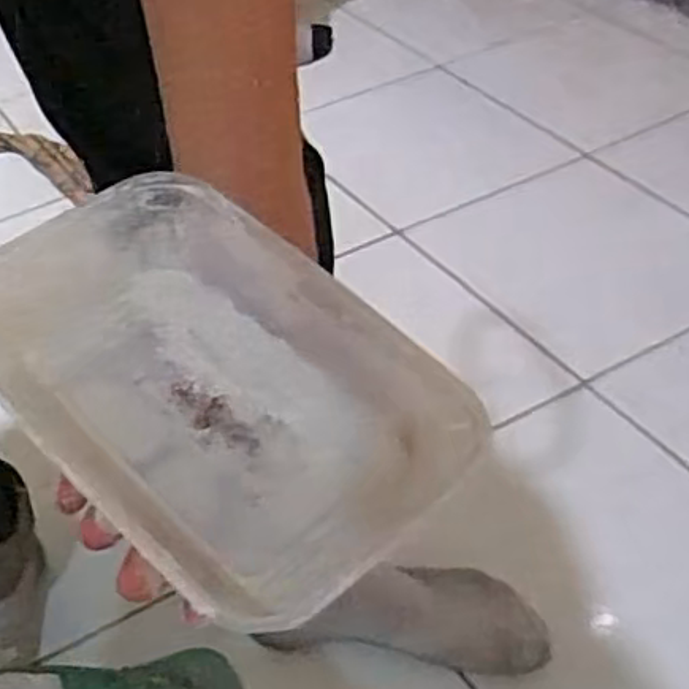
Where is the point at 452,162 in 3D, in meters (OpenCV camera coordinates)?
(0.173, -0.306, 1.604)

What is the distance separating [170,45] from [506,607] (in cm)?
51.3

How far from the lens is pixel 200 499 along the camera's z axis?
0.31m

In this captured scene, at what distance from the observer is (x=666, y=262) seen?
4.057 feet

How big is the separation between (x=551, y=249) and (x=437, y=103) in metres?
0.41

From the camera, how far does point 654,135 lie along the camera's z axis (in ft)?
4.88

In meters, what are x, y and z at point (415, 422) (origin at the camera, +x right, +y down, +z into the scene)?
(0.023, 0.027, 0.313)

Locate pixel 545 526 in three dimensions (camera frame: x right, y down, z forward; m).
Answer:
(0.159, 0.149, 0.760)

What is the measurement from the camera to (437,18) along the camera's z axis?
169.2 cm

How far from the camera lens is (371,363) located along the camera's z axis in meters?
0.32

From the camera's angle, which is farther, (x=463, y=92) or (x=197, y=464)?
(x=463, y=92)

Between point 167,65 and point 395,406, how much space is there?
0.567 feet

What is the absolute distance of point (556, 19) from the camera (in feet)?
5.29

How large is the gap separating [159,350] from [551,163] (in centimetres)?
121.6

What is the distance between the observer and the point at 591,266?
52.51 inches

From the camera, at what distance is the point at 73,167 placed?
1.15 metres

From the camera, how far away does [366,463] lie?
31.9 cm

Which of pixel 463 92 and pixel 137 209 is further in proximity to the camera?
pixel 463 92

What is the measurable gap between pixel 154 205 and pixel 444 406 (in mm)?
137

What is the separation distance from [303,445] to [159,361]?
0.222ft

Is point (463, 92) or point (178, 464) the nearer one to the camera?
point (178, 464)
